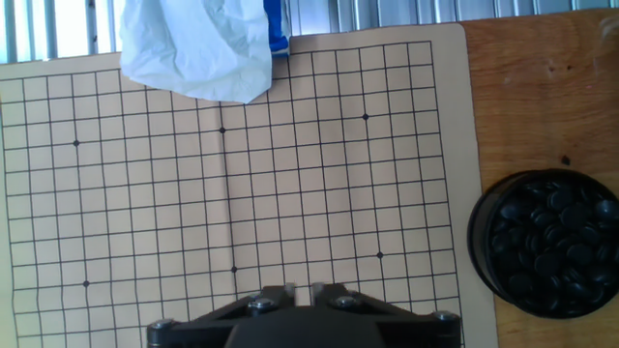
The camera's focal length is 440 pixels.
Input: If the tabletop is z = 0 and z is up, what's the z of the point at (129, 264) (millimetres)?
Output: around 0mm
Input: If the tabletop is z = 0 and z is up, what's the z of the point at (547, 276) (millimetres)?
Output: around 41mm
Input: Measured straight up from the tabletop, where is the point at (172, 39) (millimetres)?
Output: around 42mm
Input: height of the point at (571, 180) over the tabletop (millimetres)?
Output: around 45mm
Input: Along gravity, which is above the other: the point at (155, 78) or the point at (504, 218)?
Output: the point at (504, 218)
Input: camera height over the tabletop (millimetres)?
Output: around 427mm
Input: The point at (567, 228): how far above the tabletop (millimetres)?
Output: around 42mm
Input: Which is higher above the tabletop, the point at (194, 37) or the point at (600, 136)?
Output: the point at (194, 37)
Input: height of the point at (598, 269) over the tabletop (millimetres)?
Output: around 43mm
